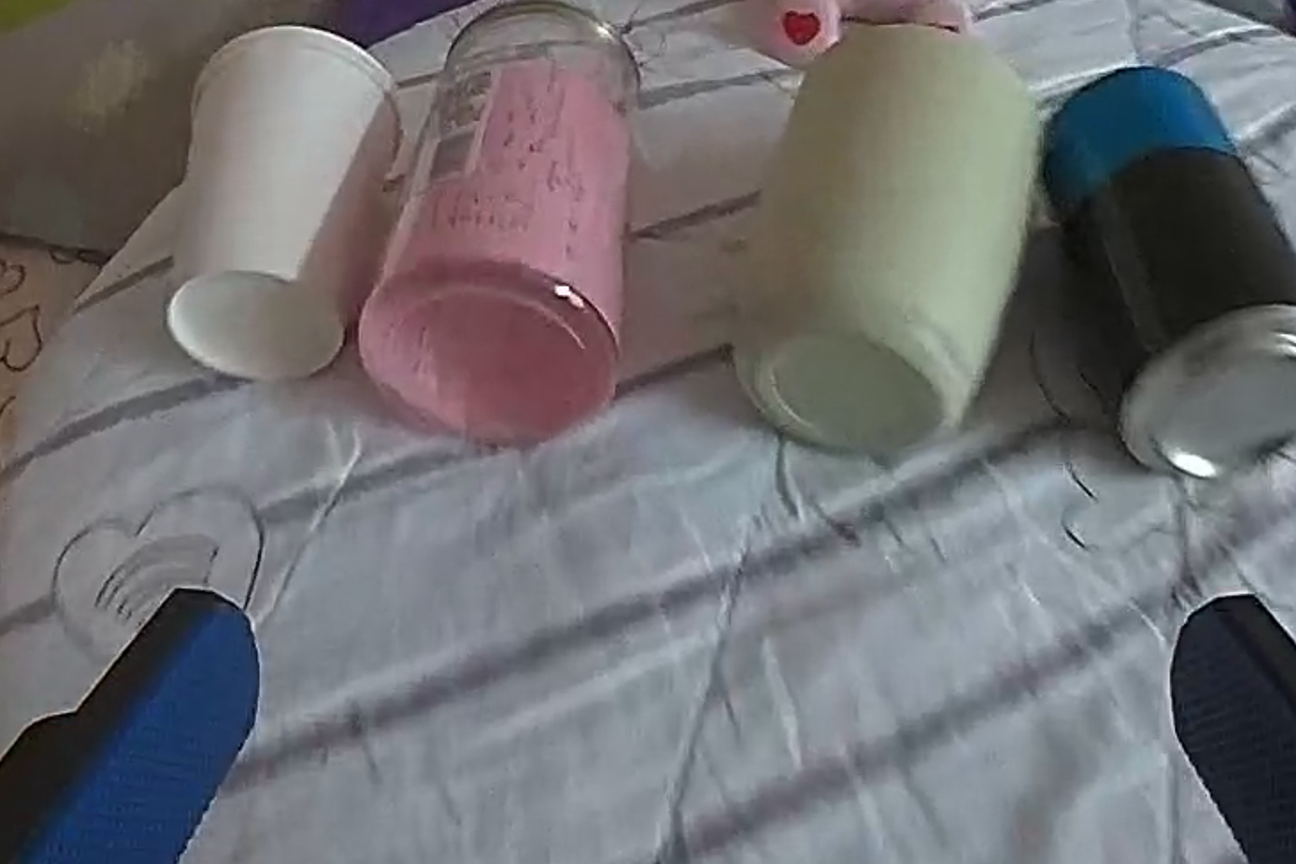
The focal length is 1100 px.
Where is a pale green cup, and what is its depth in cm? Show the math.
Location: (902, 178)
Opposite edges: (757, 206), (1018, 271)
Size in the image = sqrt((1018 - 757)**2 + (271 - 206)**2) = 269 px
True size ~ 7.1 cm
Depth = focal length * true size / size in the image = 1100 * 7.1 / 269 = 29.0 cm
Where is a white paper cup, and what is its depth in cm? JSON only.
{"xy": [299, 123], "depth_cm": 31.3}
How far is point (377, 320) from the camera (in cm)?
27.4
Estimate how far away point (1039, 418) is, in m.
0.30
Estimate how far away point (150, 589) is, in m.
0.26
